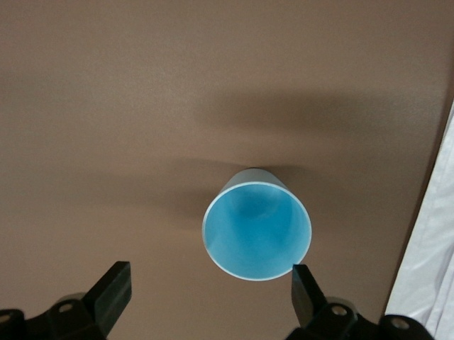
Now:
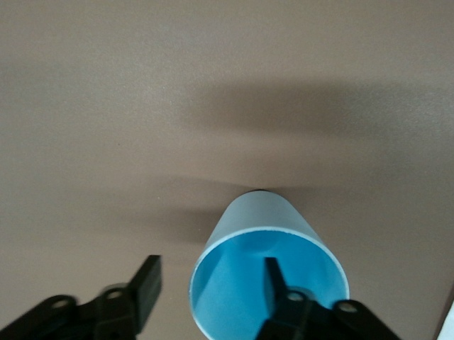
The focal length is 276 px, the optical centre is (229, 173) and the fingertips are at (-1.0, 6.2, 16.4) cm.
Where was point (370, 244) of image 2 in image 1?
[340, 210]
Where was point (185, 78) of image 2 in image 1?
[197, 83]
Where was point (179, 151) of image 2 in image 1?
[192, 138]
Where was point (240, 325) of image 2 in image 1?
[242, 264]
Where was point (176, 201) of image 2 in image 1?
[186, 178]
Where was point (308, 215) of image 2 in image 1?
[292, 187]
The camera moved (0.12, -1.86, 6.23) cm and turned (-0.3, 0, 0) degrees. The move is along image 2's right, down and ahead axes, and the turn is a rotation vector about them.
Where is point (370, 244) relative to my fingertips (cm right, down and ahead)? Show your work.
Same point in image 1: (340, 210)
Lens distortion: small
With the camera's turn undone = (340, 210) rotated by (0.3, 0, 0) degrees = (340, 209)
Disparity in y = 209 - 244 = -35 px
Pixels from centre = 209 - 173 = 36 px
Depth = (focal length * move down - pixels from centre * move ahead) / disparity = (276 * (-1.86) - 36 * 6.23) / (-35) = (-513.36 - 224.28) / (-35) = -737.64 / (-35) = 21.1 cm
Right of the camera = (x - centre x) * depth / focal length = (370 - 229) * 21.1 / 276 = 10.8 cm
Down from the camera = (y - centre y) * depth / focal length = (244 - 173) * 21.1 / 276 = 5.4 cm
Offset = (right, down, depth) - fingertips = (10.8, 5.4, 21.1) - (-1.0, 6.2, 16.4) = (11.8, -0.8, 4.7) cm
Is that point where the fingertips would close? no
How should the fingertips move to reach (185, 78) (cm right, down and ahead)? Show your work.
Same point in image 1: (197, 83)
Lens distortion: small
With the camera's turn undone = (197, 83) rotated by (0.3, 0, 0) degrees = (197, 81)
Disparity in x = 197 - 185 = 12 px
Pixels from centre = 197 - 229 = -32 px
Depth = (focal length * move right - pixels from centre * move ahead) / disparity = (276 * 0.12 - (-32) * 6.23) / 12 = (33.12 - (-199.36)) / 12 = 232.48 / 12 = 19.4 cm
Right of the camera = (x - centre x) * depth / focal length = (185 - 229) * 19.4 / 276 = -3.1 cm
Down from the camera = (y - centre y) * depth / focal length = (78 - 173) * 19.4 / 276 = -6.7 cm
Offset = (right, down, depth) - fingertips = (-3.1, -6.7, 19.4) - (-1.0, 6.2, 16.4) = (-2.1, -12.9, 3.0) cm
Is that point where the fingertips would close? no
